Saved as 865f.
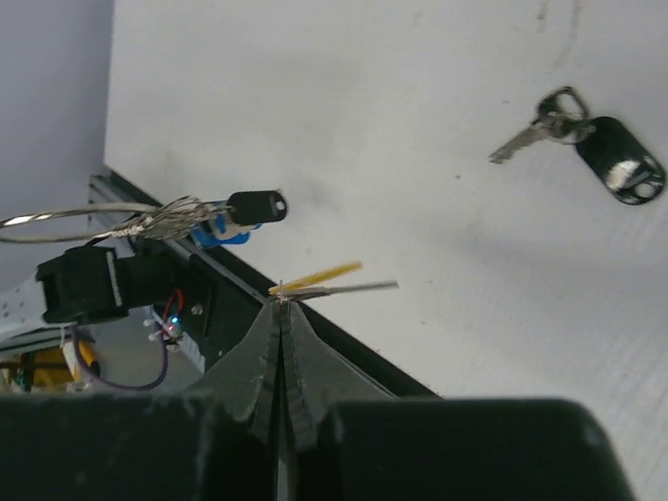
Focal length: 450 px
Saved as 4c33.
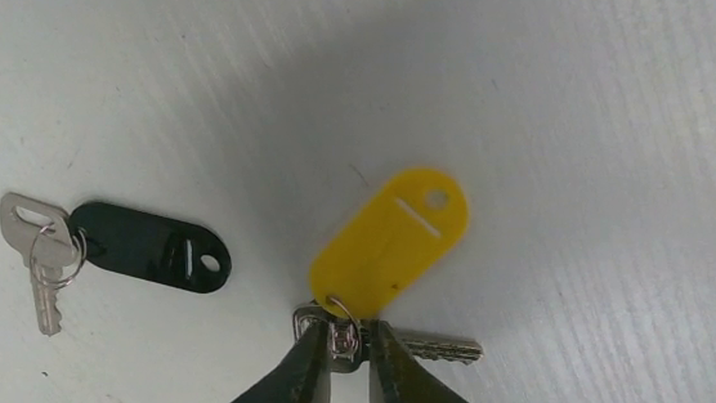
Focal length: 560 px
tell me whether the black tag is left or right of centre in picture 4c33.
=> Left.
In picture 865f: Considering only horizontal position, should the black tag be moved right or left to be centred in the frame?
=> Left.
